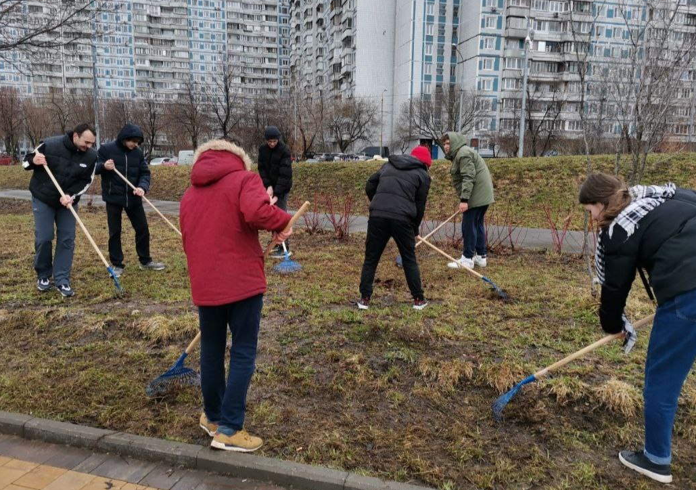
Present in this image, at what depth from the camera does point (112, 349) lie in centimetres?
406

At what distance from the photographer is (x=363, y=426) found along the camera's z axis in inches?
117

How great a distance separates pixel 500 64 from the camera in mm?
48608

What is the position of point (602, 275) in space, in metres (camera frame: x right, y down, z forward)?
(1.36, 0.16, 2.59)

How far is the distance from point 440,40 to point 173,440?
183ft

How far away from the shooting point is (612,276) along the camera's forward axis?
2413 millimetres

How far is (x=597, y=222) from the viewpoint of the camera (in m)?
2.56

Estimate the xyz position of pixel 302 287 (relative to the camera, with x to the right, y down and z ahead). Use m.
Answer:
(-0.54, 0.51, 5.81)

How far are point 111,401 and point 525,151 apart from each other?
33397mm

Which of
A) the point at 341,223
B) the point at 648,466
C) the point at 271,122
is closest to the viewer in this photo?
the point at 648,466

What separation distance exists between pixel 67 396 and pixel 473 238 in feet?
17.0

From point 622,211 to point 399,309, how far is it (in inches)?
115

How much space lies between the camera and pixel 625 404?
3.10 metres

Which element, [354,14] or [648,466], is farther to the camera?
[354,14]

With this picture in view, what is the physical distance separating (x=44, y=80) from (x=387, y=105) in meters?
49.2

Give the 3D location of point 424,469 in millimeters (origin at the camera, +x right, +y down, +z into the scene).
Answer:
(401, 1174, 2554)

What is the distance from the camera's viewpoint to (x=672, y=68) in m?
5.04

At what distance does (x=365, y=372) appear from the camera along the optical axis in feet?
11.8

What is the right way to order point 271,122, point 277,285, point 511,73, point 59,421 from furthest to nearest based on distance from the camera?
point 511,73 → point 271,122 → point 277,285 → point 59,421

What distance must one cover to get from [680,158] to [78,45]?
1615cm

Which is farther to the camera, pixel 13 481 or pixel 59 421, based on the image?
pixel 59 421

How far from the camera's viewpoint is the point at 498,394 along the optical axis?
3347 mm

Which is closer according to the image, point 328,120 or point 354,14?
point 328,120
